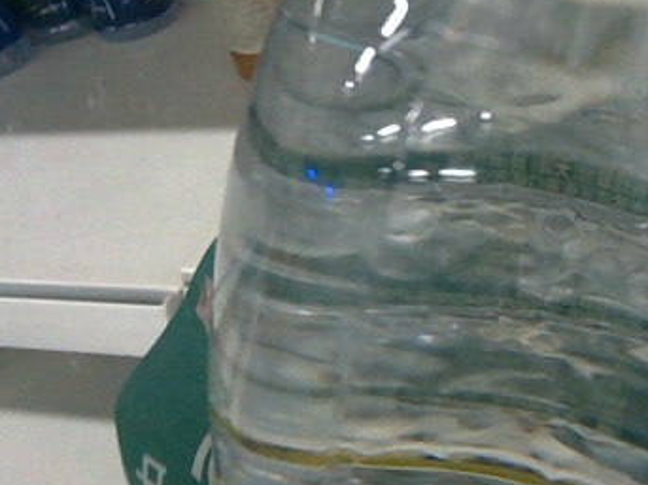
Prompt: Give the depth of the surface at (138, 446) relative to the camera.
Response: 108mm.

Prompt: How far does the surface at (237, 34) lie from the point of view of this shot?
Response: 493mm.

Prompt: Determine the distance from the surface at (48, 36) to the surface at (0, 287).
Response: 301mm.

